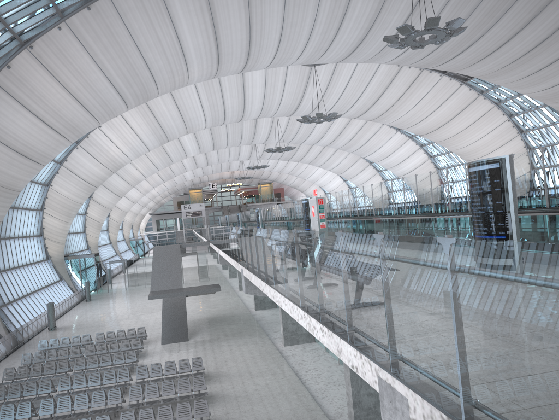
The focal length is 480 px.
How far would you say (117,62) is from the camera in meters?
25.7

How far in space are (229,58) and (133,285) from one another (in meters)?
29.4

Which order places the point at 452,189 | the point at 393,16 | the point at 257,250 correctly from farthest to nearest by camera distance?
1. the point at 393,16
2. the point at 452,189
3. the point at 257,250

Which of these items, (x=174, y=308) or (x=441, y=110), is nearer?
(x=174, y=308)

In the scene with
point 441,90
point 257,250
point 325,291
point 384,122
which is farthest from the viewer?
point 384,122

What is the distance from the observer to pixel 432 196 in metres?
15.1

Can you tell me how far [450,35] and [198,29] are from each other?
42.7 ft

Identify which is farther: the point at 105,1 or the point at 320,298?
the point at 105,1

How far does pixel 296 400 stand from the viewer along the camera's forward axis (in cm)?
1631

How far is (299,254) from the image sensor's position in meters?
6.27

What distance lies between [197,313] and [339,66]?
2521 cm

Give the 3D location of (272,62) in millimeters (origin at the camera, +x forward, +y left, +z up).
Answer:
(32727, 461, 9983)

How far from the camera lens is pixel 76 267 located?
49.5 meters

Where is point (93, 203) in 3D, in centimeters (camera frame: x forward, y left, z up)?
(6100, 2349, 79)

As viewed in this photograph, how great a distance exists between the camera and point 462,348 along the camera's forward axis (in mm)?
2642

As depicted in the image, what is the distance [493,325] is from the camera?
7.69 feet

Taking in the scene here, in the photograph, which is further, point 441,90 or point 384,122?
point 384,122

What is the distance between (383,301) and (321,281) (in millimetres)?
1730

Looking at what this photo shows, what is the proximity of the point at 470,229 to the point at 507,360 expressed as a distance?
898 centimetres

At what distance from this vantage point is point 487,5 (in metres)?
28.9

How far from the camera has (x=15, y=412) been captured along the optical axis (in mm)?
16190

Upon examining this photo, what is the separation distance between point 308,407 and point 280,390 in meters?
2.00

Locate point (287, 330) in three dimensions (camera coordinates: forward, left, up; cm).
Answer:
(2355, -38, -585)
